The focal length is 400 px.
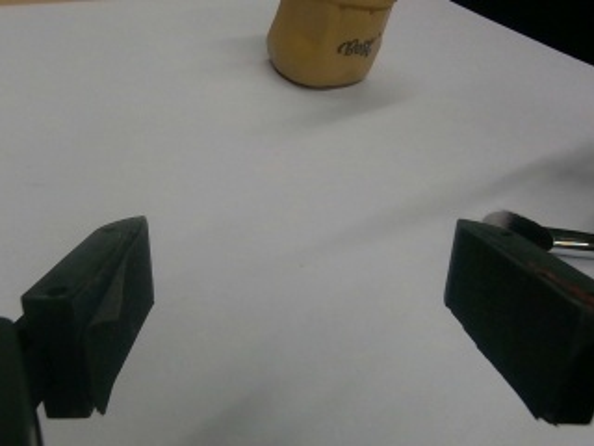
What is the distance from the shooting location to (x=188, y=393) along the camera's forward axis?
0.131 m

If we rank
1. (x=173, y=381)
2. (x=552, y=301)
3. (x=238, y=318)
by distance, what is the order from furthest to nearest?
(x=238, y=318), (x=173, y=381), (x=552, y=301)

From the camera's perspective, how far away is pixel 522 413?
0.158 m

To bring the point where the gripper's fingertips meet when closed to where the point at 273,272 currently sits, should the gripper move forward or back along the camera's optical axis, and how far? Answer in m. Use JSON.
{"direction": "forward", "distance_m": 0.062}

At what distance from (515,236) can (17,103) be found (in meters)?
0.249

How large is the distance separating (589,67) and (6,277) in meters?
0.567

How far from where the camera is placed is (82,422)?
0.117 meters

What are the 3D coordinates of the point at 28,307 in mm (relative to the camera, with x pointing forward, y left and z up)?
(59, 42, -13)

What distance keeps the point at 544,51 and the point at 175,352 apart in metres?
0.524

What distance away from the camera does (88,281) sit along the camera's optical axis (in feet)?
0.215

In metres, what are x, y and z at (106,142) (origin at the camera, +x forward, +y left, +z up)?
(0.208, 0.103, 0.044)

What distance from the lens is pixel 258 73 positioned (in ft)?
0.986

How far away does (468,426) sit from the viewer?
14.9 cm

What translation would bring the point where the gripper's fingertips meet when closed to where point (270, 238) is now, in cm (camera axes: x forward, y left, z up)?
(7.5, 1.3, -0.1)

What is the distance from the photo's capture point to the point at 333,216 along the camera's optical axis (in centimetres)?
20.9

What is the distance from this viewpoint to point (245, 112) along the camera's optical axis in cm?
25.9

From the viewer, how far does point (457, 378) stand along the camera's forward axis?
0.161 meters

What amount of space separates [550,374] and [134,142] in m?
0.205

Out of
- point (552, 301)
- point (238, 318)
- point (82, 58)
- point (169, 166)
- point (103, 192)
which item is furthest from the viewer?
point (82, 58)

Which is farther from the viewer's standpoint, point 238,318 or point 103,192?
point 103,192

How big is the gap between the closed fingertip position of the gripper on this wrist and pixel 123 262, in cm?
5.0

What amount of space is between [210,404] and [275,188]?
0.116 meters

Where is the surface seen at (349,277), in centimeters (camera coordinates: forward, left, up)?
(18.3, -2.3, -2.5)

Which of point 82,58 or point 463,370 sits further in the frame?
point 82,58

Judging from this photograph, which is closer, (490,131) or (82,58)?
(82,58)

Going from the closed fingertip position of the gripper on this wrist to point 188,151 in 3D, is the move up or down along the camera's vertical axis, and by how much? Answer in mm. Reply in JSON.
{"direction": "up", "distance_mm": 46}

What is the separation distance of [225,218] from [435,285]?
0.103 m
